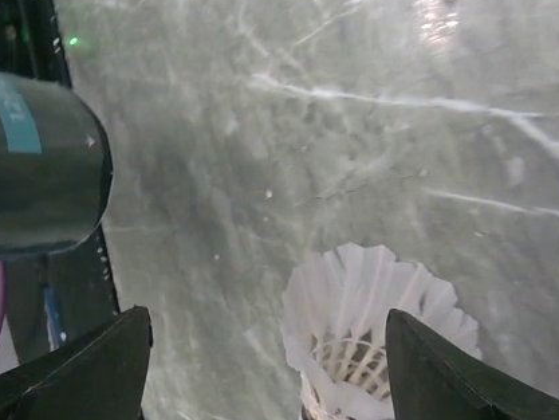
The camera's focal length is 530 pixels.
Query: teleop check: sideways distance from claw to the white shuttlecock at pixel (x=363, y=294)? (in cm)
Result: 3.5 right
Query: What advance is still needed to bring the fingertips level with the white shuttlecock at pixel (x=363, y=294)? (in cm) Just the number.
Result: 3.5
